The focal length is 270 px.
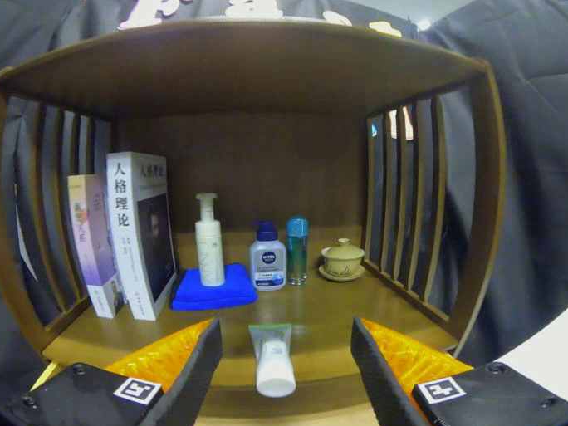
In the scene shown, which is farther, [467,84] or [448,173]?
[448,173]

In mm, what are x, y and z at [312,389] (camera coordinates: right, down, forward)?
(28, 209, 222)

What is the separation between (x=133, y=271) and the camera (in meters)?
0.316

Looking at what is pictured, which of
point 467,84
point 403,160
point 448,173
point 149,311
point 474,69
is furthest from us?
point 448,173

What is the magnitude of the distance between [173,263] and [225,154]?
0.870ft

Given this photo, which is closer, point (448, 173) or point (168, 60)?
point (168, 60)

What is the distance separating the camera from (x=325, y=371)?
244 mm

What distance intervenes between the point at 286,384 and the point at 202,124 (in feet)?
1.697

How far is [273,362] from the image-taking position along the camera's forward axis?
0.723 ft

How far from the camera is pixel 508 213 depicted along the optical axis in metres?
0.832

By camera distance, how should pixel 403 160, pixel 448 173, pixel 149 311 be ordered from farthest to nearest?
pixel 448 173, pixel 403 160, pixel 149 311

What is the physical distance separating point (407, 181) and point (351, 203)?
0.572ft

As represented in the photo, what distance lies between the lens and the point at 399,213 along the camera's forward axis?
1.395ft

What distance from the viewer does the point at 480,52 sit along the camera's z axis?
2.735ft

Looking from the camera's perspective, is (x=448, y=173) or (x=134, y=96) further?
(x=448, y=173)

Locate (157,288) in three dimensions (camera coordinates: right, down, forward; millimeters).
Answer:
(-191, 129, 363)

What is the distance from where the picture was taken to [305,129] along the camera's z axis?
0.540m

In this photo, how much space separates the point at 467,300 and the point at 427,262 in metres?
0.102

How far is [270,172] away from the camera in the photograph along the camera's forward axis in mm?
543

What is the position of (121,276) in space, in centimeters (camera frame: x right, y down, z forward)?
(-22.2, 9.8, 31.5)

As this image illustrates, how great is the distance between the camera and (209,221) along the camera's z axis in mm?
438

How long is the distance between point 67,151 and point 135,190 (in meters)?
0.153

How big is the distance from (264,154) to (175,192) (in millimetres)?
200
